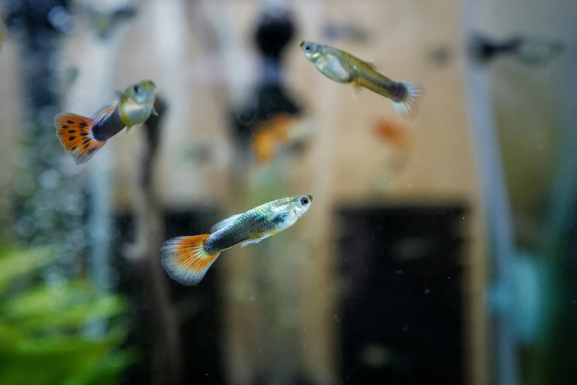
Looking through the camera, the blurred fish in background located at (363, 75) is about 106 millimetres away.
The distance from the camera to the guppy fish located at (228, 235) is 92 millimetres.
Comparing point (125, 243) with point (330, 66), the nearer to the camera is point (330, 66).
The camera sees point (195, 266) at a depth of 93 millimetres.
